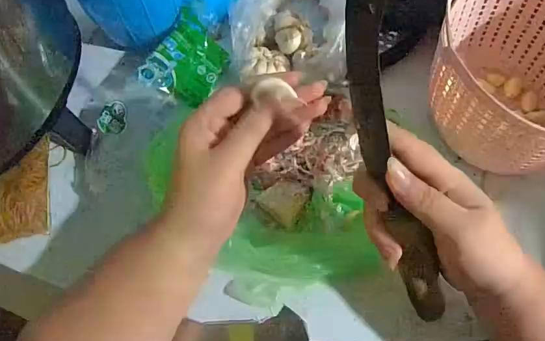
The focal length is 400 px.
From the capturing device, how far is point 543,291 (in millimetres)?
219

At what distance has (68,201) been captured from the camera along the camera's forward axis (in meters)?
0.375

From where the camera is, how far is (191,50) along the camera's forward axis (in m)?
0.401

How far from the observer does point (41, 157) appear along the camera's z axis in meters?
0.386

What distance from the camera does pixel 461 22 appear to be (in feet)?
1.166

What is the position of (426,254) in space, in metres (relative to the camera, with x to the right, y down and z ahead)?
(0.103, 0.059, 0.256)

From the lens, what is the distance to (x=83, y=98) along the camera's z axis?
43.6 cm

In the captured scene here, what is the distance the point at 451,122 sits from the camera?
333mm

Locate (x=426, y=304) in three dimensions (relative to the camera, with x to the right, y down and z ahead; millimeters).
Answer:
(113, 105, 278)

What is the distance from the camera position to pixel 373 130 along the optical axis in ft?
0.741

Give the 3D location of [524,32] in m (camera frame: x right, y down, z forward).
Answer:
(0.271, -0.153, 0.357)

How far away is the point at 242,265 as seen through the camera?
35.1 centimetres
